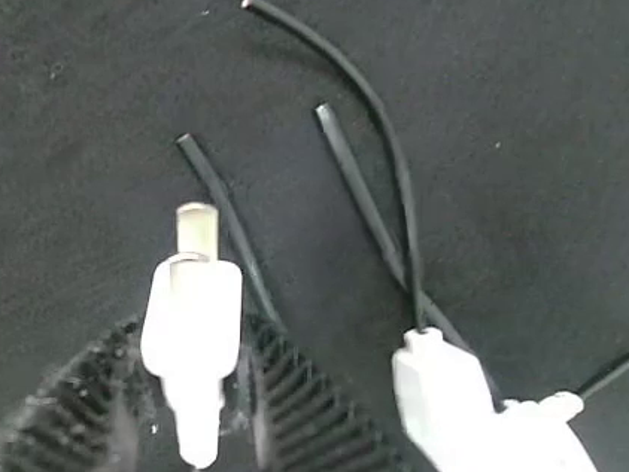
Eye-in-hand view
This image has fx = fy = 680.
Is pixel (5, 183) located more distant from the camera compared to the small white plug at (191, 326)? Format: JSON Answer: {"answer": true}
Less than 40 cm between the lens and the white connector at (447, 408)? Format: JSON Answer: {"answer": true}
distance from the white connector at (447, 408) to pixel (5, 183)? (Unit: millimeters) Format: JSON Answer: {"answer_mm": 150}
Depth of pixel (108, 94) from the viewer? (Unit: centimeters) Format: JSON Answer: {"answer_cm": 19}
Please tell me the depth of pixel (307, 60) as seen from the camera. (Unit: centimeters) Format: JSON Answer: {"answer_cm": 21}
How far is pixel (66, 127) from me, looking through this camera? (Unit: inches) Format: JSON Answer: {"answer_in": 7}
